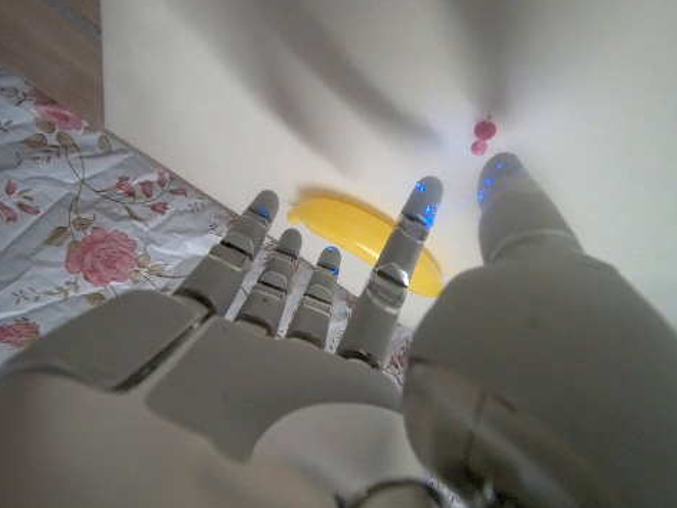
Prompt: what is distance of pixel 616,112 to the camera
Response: 11.8 centimeters

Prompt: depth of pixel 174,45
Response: 19.2 centimeters

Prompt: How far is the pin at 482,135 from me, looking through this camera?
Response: 14.7 centimeters

